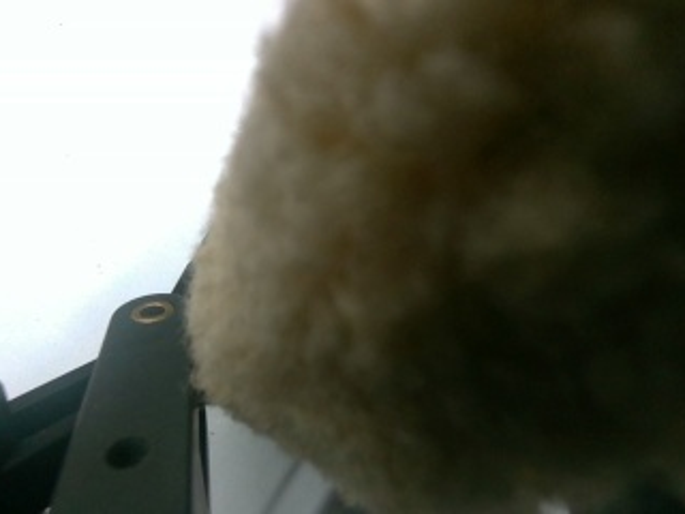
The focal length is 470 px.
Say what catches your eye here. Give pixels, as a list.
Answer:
- fleece (495, 247)

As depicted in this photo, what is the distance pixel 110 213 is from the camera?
125 millimetres

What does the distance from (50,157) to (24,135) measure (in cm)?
1.5

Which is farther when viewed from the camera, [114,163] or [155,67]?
[155,67]

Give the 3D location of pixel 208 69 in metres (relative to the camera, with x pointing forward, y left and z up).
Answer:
(0.162, 0.047, 0.066)

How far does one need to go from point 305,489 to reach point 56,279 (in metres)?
0.08

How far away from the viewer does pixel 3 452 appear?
0.215 ft

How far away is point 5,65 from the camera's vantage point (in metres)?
0.16

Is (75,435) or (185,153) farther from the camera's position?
(185,153)

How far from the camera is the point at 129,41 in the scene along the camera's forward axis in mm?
167

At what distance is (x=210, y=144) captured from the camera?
0.14 meters

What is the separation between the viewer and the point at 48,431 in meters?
0.07

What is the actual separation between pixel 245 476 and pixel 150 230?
6.6cm

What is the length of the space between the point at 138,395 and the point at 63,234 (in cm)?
7.6

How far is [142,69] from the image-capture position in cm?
16.1

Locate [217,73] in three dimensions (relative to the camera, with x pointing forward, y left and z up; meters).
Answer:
(0.162, 0.044, 0.064)

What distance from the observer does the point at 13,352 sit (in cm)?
10.2

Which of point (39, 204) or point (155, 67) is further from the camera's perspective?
point (155, 67)
